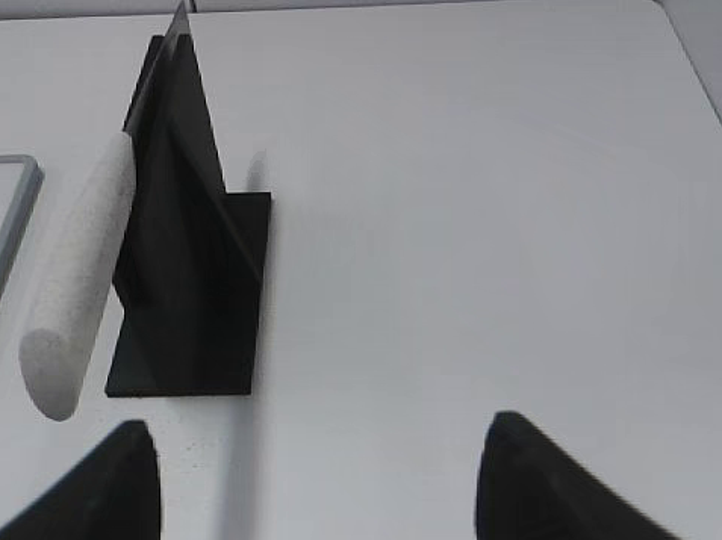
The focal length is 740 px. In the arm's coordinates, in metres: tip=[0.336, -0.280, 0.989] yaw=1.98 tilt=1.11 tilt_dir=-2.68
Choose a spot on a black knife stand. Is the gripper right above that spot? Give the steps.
Black knife stand: at (191, 277)
Where the gripper would land: below the image
Gap right in the image ≈ -0.085 m
Gap up in the image ≈ 0.212 m
Image right, in the arm's axes = (cos(yaw), sin(yaw)) = (cos(1.98), sin(1.98)) = (-0.398, 0.917)
Image up, in the arm's axes = (-sin(yaw), cos(yaw)) = (-0.917, -0.398)
Move = gap right * image right + gap up * image up = -0.085 * (-0.398, 0.917) + 0.212 * (-0.917, -0.398) = (-0.161, -0.162) m
New position = tip + move = (0.336, -0.280) + (-0.161, -0.162) = (0.175, -0.442) m
Length of the move = sqrt((-0.161)^2 + (-0.162)^2) = 0.228 m
Lined up (within 0.02 m)? 0.228 >= 0.02, so no
